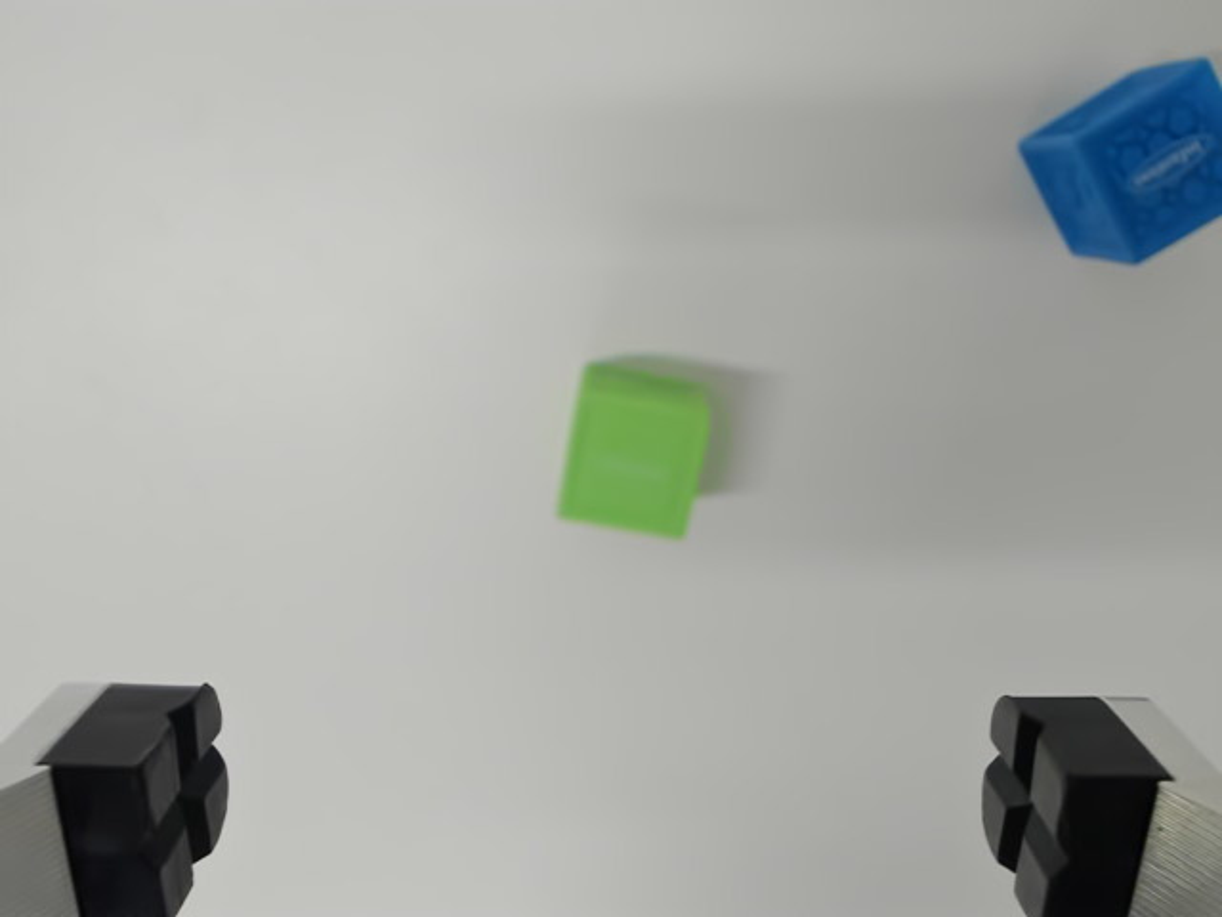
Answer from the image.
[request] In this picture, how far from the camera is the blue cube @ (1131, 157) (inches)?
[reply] That's 14 in.
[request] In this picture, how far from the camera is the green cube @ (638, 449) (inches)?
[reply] That's 15 in.
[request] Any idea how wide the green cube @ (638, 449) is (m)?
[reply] 0.05 m wide.
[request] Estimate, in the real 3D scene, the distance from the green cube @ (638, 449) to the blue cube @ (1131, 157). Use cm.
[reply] I'd say 21 cm.
